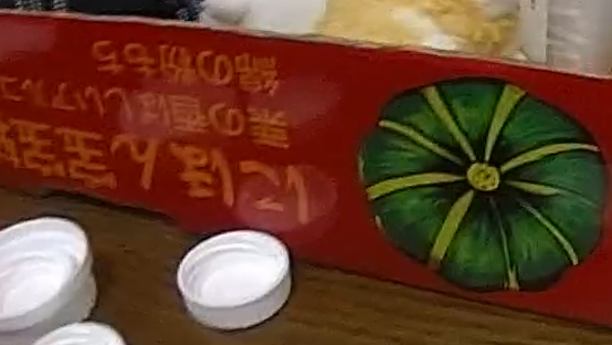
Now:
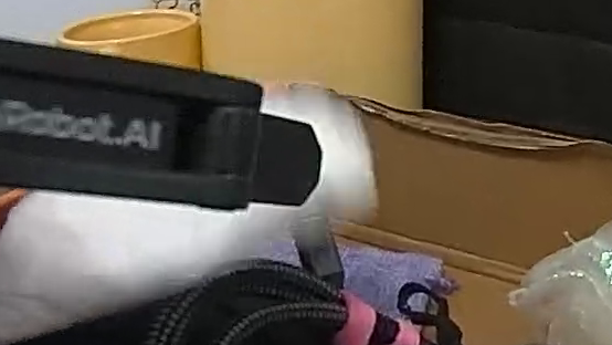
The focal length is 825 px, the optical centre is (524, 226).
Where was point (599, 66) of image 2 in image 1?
out of view
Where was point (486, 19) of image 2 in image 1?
out of view
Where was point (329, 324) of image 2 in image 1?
out of view
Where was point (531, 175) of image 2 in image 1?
out of view
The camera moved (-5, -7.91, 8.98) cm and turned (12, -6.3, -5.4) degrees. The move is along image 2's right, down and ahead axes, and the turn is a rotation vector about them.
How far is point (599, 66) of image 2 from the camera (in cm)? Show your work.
Same point in image 1: out of view, so can't triangulate
Estimated depth ~ 51.5 cm
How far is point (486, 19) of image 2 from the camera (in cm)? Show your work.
Same point in image 1: out of view, so can't triangulate
Estimated depth ~ 53.8 cm
